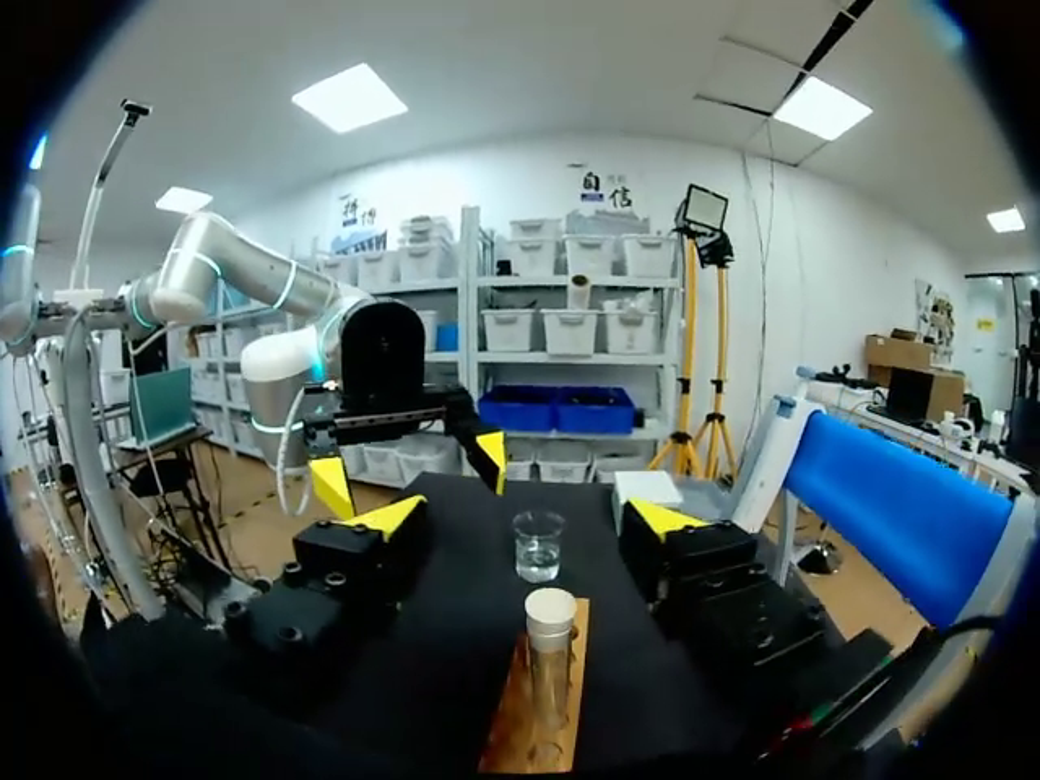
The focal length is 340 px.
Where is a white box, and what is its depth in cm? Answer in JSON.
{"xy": [569, 325], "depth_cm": 170.0}
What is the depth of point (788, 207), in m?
1.91
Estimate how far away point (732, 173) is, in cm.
195.4
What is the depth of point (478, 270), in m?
1.86
